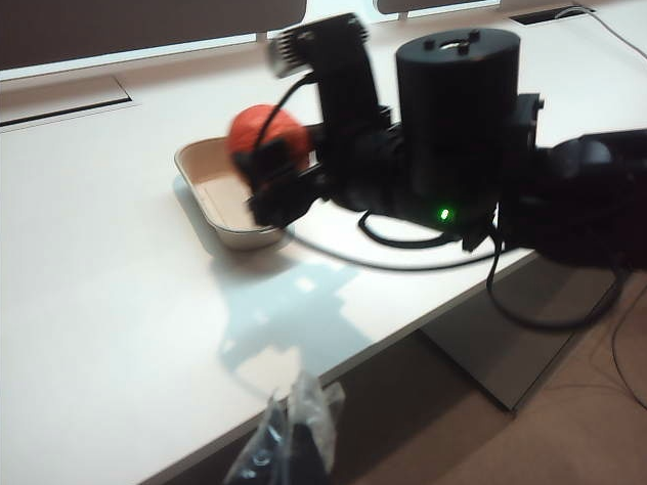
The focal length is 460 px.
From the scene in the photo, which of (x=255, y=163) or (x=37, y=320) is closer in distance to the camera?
(x=255, y=163)

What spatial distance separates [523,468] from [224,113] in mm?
1105

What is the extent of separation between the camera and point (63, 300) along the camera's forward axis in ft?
1.544

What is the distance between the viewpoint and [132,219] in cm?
56.1

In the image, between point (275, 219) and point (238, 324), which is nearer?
point (275, 219)

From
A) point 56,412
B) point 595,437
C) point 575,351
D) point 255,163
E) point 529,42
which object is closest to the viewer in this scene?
point 255,163

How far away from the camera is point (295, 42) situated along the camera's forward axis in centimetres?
28.3

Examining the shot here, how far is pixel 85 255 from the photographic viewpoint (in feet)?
1.688

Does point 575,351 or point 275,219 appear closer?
point 275,219

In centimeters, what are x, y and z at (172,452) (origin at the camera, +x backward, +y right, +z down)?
(-37.9, -12.2, 17.0)

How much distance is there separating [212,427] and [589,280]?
0.792 metres

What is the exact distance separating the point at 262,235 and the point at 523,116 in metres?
0.335

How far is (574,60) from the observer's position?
109.1cm

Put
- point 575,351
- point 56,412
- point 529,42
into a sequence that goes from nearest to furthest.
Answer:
point 56,412, point 529,42, point 575,351

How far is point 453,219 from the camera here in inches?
10.01

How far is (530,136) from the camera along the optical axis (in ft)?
0.761

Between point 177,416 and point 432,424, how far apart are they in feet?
3.232

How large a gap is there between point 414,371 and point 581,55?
3.045 feet

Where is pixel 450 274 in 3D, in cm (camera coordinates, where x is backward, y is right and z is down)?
(-55.3, 15.2, 3.9)

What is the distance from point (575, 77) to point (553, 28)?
31.4 cm

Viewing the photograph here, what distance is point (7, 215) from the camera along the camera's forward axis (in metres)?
0.544

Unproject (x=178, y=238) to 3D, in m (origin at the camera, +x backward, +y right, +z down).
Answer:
(-0.547, -0.169, -0.004)

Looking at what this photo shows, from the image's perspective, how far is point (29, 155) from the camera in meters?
0.627
